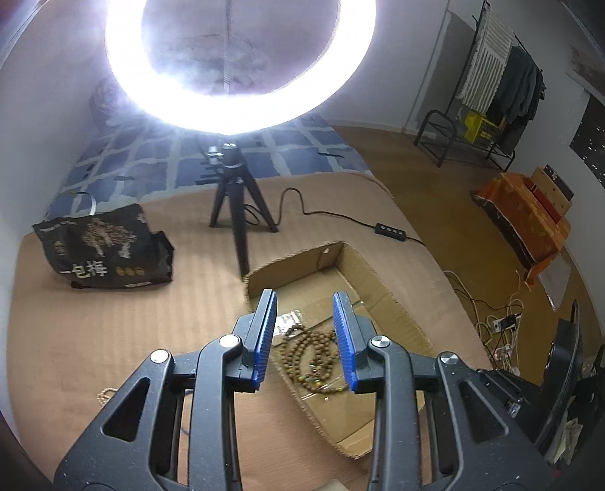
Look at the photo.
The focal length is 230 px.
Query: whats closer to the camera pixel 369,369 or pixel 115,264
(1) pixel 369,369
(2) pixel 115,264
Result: (1)
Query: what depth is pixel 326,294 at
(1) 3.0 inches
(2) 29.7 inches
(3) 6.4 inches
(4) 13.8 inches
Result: (4)
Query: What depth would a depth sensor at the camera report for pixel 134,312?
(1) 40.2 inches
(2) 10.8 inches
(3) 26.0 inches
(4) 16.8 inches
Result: (2)
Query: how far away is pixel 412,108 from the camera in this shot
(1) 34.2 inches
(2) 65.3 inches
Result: (2)
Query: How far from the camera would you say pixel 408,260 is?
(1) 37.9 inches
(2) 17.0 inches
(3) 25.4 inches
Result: (2)
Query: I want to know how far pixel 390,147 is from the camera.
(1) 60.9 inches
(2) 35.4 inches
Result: (1)
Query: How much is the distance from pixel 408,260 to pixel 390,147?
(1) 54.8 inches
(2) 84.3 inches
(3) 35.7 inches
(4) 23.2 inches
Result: (1)
